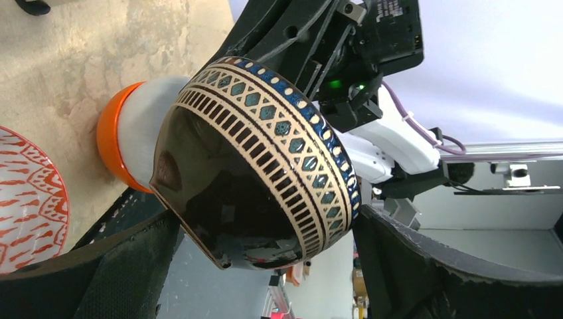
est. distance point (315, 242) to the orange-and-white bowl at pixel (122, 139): 20.0 cm.
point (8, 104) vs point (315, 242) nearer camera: Point (315, 242).
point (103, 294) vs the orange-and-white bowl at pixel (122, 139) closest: Point (103, 294).
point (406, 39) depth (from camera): 24.0 cm.
